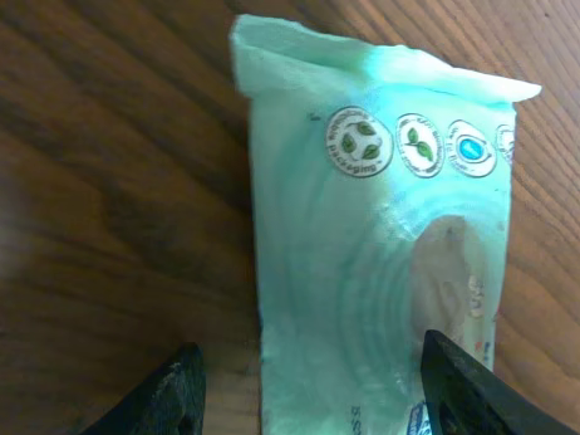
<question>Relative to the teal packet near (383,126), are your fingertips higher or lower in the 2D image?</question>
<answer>lower</answer>
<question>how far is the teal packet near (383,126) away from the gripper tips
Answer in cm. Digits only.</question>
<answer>6.0</answer>
